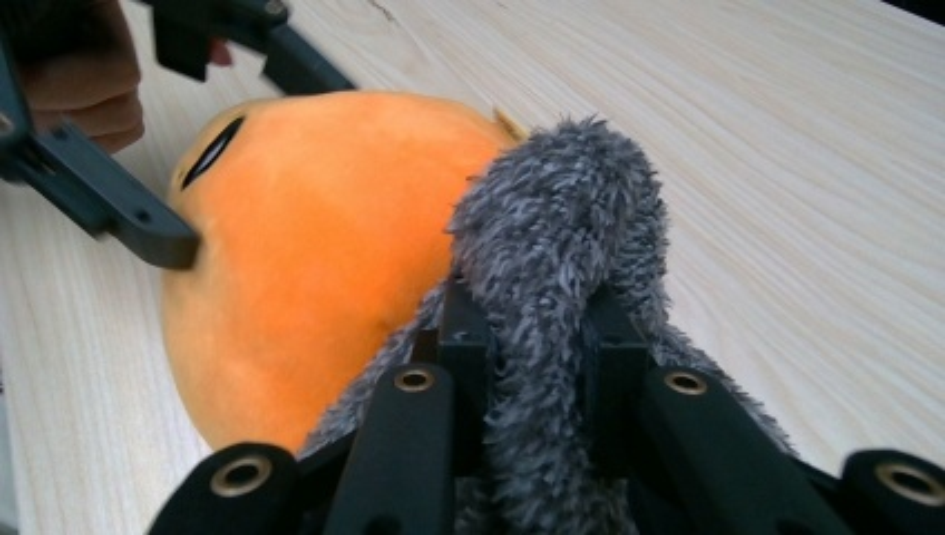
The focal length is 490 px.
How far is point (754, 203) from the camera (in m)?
0.250
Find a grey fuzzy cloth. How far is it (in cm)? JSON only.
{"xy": [560, 219], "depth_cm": 8.4}
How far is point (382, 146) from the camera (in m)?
0.129
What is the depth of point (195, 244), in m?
0.124
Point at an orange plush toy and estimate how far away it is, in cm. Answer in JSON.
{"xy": [319, 183], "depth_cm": 12.3}
